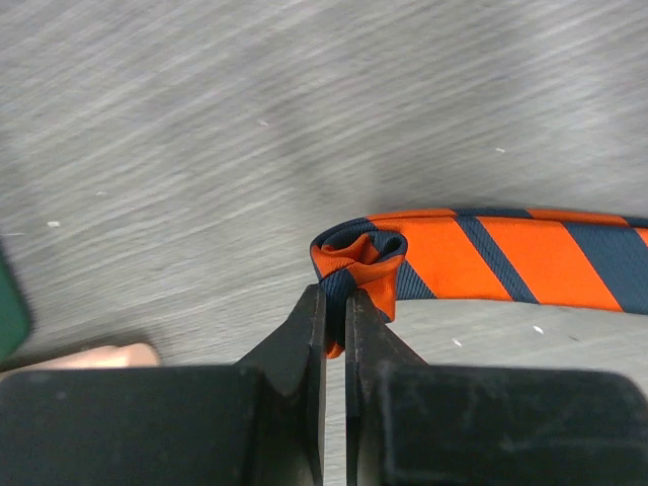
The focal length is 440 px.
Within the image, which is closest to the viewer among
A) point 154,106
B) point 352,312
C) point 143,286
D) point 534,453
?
point 534,453

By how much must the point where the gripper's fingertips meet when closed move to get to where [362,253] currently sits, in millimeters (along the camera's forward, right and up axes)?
(-1, 10, 15)

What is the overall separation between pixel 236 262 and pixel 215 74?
0.084m

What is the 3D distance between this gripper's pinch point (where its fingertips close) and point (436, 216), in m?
0.052

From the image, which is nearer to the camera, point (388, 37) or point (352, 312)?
point (352, 312)

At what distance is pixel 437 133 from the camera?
170 millimetres

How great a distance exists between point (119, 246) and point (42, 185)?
0.164 feet

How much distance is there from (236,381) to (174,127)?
0.181 metres

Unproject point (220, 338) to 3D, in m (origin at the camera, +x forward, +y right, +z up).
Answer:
(0.226, -0.053, -0.049)

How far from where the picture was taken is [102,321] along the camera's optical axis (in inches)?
9.53

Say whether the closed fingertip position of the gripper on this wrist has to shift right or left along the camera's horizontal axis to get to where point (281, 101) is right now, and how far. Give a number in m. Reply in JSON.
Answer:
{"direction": "left", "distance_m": 0.020}

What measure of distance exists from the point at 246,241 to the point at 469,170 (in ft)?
0.339

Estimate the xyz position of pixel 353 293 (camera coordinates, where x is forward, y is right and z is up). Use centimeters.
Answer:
(13.6, 0.9, -1.6)

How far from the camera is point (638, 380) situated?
0.179 m

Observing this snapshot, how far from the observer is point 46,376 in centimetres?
3.5

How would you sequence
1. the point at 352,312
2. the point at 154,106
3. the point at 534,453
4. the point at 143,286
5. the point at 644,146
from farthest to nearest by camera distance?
the point at 143,286
the point at 154,106
the point at 644,146
the point at 352,312
the point at 534,453

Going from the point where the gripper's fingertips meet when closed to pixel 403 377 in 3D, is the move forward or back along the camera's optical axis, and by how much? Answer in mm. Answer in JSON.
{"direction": "back", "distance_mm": 111}

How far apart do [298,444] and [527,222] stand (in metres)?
0.133

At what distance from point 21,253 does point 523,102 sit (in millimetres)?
259

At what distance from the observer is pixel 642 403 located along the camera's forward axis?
0.032 metres

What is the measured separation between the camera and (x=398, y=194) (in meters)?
0.181

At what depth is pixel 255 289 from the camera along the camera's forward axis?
0.212 meters

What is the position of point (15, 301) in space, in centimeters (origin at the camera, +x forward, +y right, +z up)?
(24.6, -17.0, -3.2)

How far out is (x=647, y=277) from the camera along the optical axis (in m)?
0.158

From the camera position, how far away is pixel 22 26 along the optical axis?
0.661ft

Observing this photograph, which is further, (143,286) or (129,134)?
(143,286)
